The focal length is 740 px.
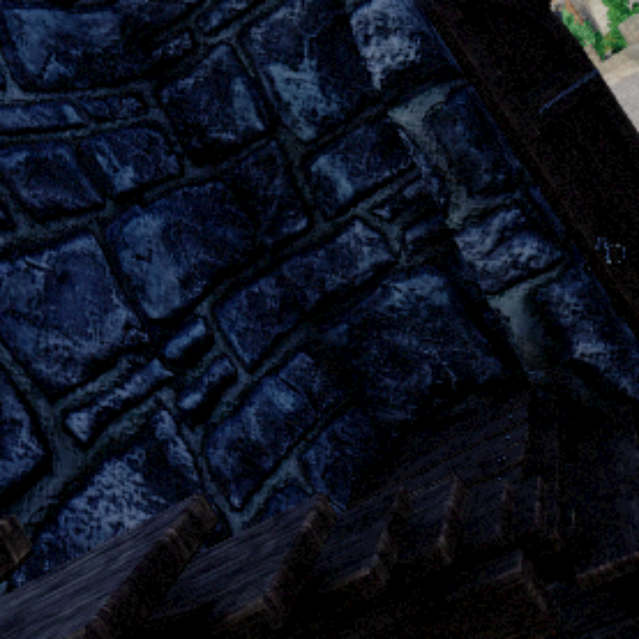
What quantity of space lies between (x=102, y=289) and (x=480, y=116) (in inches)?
83.7

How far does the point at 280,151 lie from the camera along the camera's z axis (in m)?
4.34

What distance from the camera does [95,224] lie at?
343 cm

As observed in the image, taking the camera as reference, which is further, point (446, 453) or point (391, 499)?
point (446, 453)

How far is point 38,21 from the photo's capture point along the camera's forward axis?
3.73 metres

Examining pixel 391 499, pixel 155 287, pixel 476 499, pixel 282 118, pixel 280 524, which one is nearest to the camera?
pixel 280 524

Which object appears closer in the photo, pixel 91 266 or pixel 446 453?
pixel 91 266

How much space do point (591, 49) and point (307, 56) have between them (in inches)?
1215

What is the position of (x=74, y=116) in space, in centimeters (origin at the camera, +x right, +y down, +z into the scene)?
(-124, -104, 365)

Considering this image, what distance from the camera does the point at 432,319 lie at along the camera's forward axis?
4390mm

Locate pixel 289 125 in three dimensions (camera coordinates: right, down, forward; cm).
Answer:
(-18, -116, 427)

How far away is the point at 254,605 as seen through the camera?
1.43 metres

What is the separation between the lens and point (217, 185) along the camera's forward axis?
14.3ft

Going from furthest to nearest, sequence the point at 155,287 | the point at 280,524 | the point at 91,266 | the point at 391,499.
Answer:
the point at 155,287, the point at 91,266, the point at 391,499, the point at 280,524

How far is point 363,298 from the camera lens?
449 cm

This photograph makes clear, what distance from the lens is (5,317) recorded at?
9.19ft

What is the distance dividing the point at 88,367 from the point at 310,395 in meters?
1.58

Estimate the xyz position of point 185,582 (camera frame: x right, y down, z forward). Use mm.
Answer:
(-280, 533, 1747)

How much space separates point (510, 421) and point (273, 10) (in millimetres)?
2592

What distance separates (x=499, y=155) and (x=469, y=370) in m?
1.30

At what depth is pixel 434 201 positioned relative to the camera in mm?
4153

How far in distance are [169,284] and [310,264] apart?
3.38 ft

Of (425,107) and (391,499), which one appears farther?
(425,107)
